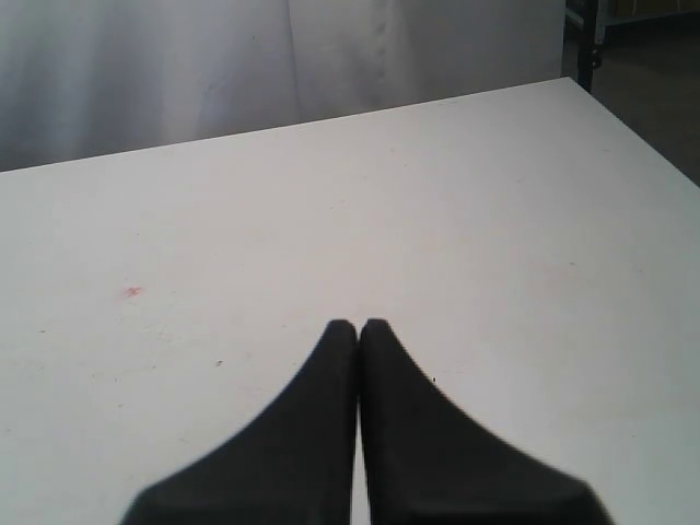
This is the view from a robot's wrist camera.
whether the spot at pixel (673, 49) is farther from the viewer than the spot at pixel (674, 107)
yes
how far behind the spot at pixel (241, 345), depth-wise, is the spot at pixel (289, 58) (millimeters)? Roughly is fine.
399 millimetres
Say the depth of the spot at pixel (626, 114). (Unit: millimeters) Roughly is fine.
2007 millimetres
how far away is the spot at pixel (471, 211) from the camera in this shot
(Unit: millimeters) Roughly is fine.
470 millimetres
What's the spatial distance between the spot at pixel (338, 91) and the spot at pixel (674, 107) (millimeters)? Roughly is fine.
1723 millimetres
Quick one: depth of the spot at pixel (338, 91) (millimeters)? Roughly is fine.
798 millimetres
